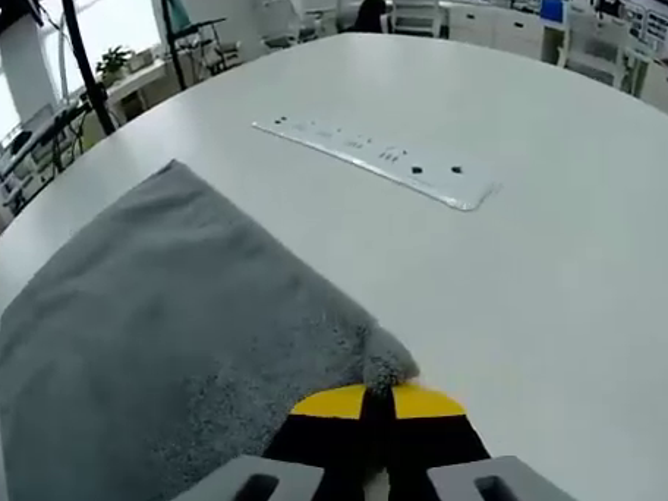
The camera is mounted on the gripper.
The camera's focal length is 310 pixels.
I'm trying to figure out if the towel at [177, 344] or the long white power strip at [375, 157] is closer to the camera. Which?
the towel
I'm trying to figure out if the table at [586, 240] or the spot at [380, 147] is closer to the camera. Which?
the table at [586, 240]
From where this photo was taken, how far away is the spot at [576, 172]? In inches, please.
about 8.5 in
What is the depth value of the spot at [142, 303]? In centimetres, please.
about 18.2 cm
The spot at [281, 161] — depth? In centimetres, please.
about 28.6 cm
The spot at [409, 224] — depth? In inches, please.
about 8.0 in
